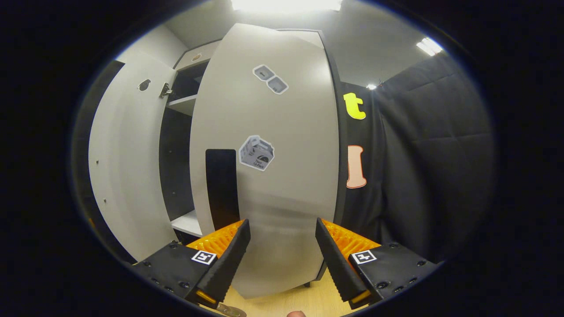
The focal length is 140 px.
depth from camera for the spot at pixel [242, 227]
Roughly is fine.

13 cm

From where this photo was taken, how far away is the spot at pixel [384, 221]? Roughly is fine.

72 cm

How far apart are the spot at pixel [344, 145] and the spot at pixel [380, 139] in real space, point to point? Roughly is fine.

87 cm

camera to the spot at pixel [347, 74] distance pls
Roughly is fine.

100 cm

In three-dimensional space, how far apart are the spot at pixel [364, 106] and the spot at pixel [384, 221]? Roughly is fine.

102 cm

